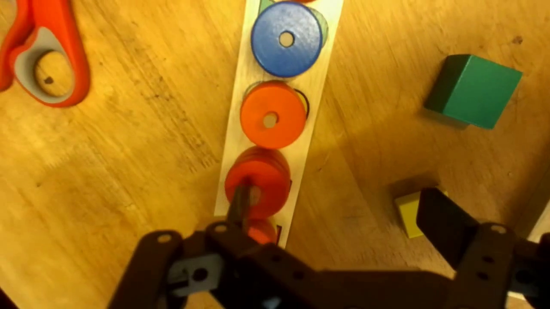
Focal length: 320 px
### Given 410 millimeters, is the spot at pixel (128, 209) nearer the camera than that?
yep

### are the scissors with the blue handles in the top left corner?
there are scissors in the top left, but their handles are orange-red and grey, not blue.

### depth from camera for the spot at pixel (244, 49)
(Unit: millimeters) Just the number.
182

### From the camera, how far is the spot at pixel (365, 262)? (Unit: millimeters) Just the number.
233

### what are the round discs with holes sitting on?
they're on a long, pale wooden board.

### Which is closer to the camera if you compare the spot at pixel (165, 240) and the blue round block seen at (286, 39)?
spot at pixel (165, 240)

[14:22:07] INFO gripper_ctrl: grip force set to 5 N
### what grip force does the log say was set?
5 N

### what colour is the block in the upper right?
it's green.

